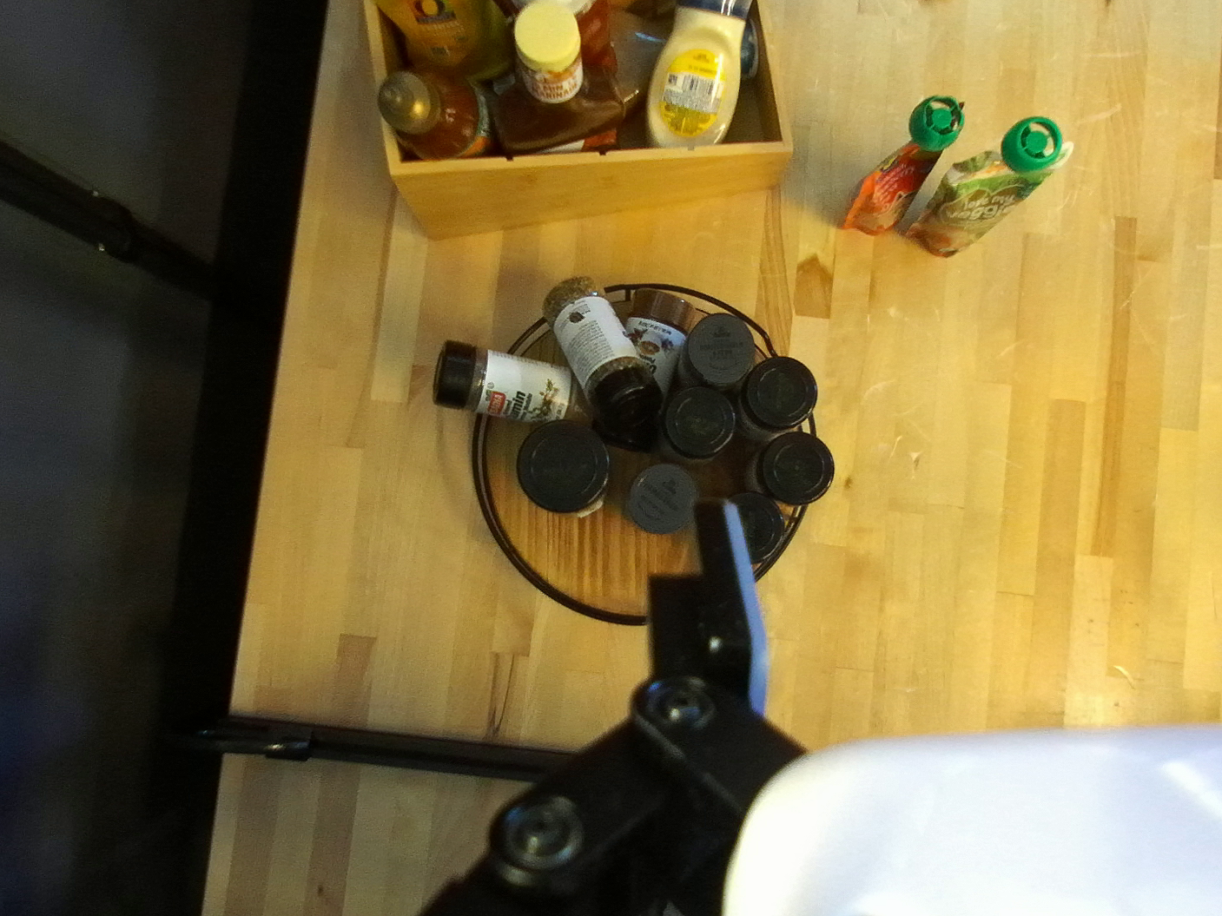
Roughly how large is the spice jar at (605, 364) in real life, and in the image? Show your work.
True size: about 13.1 cm
Edge pixels: (563, 280), (648, 449)
Apparent size = sqrt((648 - 563)^2 + (449 - 280)^2) = 189 px
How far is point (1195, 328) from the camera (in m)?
0.69
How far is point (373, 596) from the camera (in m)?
0.68
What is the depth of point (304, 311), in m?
0.69
